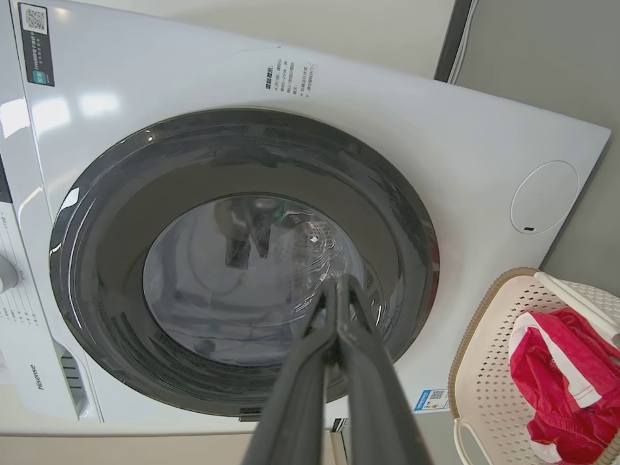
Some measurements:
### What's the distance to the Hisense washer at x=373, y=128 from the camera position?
0.327 m

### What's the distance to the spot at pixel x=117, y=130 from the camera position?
0.308 m

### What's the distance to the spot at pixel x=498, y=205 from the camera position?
0.418 m

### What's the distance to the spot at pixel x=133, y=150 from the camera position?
0.295 m

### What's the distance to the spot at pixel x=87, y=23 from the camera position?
0.263 m

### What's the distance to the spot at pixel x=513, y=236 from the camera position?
0.456 m

